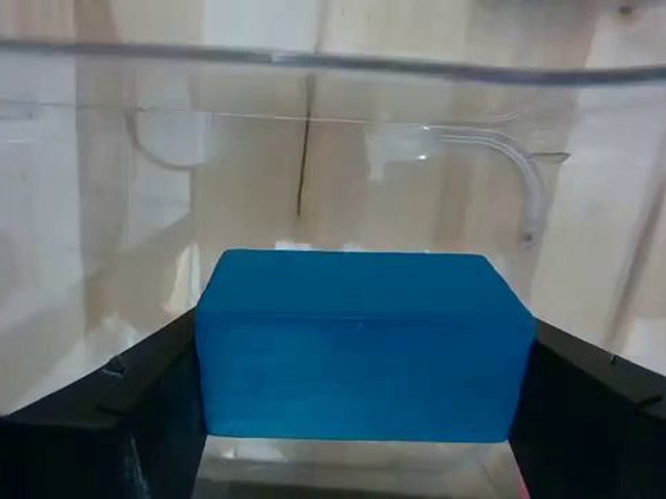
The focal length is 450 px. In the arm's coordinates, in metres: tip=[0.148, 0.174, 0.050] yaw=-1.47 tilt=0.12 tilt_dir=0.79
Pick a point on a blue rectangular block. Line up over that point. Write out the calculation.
Blue rectangular block: pixel (361, 340)
Spot straight below the gripper: (361, 322)
Offset right in the picture ≈ -0.001 m
Offset up in the picture ≈ 0.008 m, after correcting for the viewing angle (in raw pixels, the point is below the landing spot)
Picture right, in the arm's axes = (cos(yaw), sin(yaw)) = (cos(-1.47), sin(-1.47)) = (0.101, -0.995)
Picture up, in the arm's axes = (-sin(yaw), cos(yaw)) = (0.995, 0.101)
Move = offset right × picture right + offset up × picture up = -0.001 × (0.101, -0.995) + 0.008 × (0.995, 0.101) = (0.008, 0.002) m
New position = tip + move = (0.148, 0.174) + (0.008, 0.002) = (0.156, 0.176) m
Length of the move = √(0.008² + 0.002²) = 0.008 m
Lined up already (within 0.02 m)? 0.008 < 0.02, so yes
